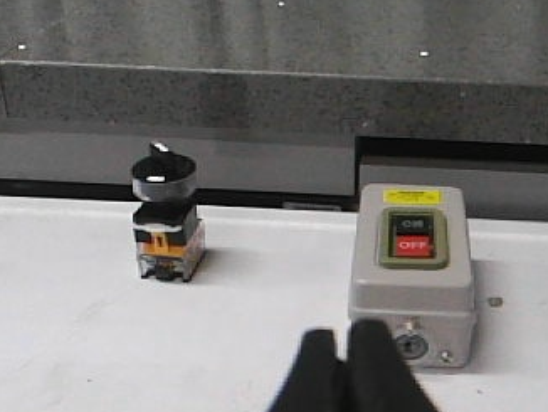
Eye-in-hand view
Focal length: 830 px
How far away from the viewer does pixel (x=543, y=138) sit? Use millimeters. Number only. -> 480
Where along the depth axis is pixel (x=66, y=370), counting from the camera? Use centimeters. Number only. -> 41.0
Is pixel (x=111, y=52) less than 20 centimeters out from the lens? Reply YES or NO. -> NO
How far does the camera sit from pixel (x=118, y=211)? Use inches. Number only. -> 21.7
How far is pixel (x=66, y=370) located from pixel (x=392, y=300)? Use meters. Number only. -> 0.159
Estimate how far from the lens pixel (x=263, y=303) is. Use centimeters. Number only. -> 45.3
